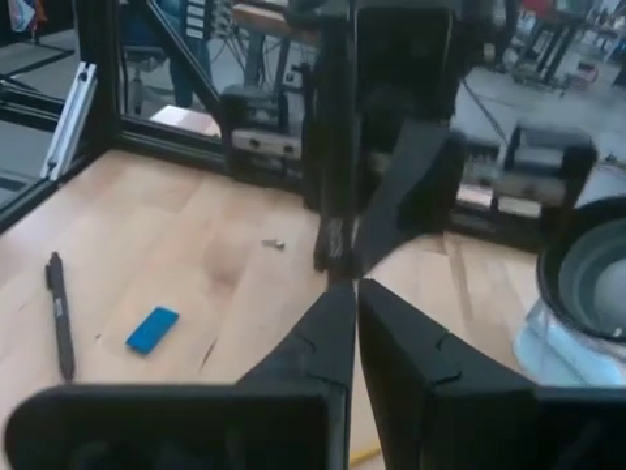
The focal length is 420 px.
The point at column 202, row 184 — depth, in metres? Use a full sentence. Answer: The point at column 202, row 184 is at a depth of 0.549 m.
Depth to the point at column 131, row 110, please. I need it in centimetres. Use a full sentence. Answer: The point at column 131, row 110 sits 57.5 cm from the camera.
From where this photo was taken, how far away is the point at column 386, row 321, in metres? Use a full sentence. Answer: Measured from the camera, the point at column 386, row 321 is 0.078 m away.
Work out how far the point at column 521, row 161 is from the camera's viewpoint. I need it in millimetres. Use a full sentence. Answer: The z-distance from the camera to the point at column 521, row 161 is 204 mm.
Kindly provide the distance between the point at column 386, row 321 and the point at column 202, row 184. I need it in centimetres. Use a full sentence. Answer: The estimated distance from the point at column 202, row 184 to the point at column 386, row 321 is 50.3 cm.
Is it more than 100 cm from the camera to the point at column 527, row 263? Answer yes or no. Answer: No.
